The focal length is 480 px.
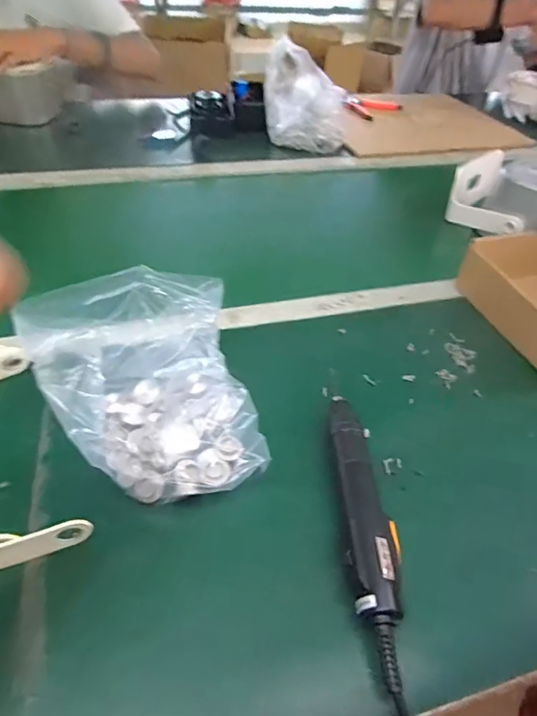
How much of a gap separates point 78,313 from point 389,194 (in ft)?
2.178

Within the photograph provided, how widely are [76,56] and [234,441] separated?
101.1 cm

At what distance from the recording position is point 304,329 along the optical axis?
559mm

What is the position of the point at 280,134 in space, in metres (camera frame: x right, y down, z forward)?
(0.024, -0.459, 0.983)

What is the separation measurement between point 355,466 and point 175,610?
0.587 ft

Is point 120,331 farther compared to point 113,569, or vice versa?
point 120,331

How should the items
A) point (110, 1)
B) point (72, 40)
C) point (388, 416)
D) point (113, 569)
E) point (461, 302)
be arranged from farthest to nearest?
point (110, 1)
point (72, 40)
point (461, 302)
point (388, 416)
point (113, 569)

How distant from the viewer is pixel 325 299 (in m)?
0.620

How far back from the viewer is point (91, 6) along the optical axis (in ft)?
3.773

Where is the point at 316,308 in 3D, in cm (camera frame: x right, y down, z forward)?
(6.1, -6.3, 60.4)

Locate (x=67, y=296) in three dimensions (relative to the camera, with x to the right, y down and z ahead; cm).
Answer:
(-16.3, -5.0, 38.7)

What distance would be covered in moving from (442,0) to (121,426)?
1.225 m

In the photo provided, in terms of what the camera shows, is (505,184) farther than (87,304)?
Yes

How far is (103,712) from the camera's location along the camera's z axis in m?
0.312

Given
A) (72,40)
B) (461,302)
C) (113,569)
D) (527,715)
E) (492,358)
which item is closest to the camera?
(113,569)

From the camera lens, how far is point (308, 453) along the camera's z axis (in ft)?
1.363

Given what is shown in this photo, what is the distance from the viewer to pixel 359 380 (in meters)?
0.512

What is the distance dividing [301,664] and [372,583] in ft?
0.254

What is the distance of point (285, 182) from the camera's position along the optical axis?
870mm

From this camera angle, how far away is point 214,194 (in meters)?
0.844

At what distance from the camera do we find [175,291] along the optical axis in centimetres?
39.1

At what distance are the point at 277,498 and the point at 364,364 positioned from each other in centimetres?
20.1

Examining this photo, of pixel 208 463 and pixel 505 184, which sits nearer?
pixel 208 463
